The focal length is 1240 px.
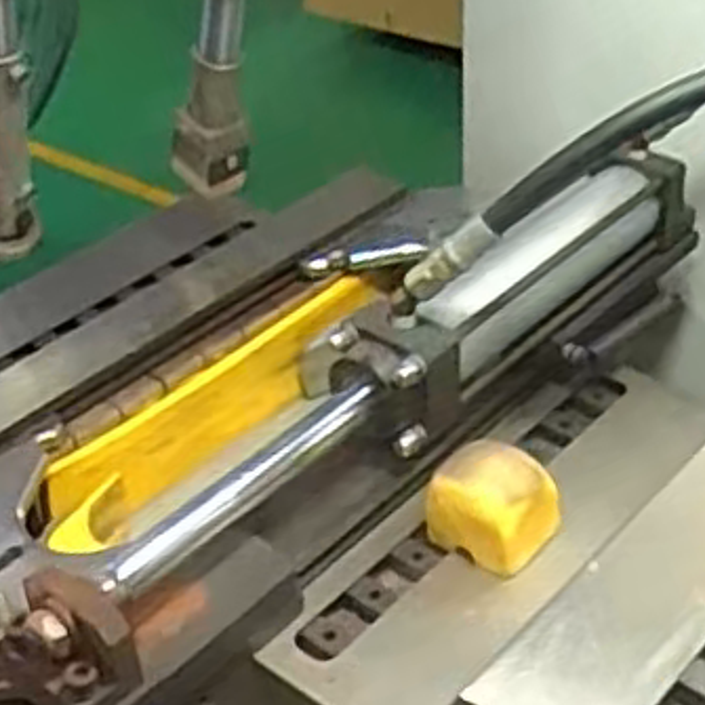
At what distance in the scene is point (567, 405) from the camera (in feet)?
2.787

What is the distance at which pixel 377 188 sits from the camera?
1.019 m

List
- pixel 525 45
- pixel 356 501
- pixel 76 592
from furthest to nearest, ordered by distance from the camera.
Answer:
1. pixel 525 45
2. pixel 356 501
3. pixel 76 592

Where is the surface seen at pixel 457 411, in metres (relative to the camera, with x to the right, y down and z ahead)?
(0.066, 0.037, 0.779)

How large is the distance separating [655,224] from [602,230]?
64mm

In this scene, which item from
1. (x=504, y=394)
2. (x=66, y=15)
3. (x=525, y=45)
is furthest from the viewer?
(x=66, y=15)

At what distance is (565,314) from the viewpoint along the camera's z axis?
2.751 feet

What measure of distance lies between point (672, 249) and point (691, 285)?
98 millimetres

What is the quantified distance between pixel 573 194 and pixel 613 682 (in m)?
0.404

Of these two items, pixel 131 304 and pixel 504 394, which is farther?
pixel 131 304

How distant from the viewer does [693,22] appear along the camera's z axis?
3.450 ft

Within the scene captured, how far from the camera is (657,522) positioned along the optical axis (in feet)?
2.091

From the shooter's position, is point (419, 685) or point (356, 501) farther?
point (356, 501)

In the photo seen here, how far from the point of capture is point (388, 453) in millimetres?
750

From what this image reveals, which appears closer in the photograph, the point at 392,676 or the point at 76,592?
the point at 76,592

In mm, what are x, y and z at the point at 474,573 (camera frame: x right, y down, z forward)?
(72, 131, 730)

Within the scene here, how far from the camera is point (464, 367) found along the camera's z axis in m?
0.767

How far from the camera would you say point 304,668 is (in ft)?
2.233

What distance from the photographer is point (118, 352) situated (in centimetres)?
87.1

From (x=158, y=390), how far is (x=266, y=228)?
0.618 feet

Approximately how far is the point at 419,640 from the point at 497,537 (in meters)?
0.074

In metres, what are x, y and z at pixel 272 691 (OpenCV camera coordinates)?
(-0.045, 0.189, 0.694)
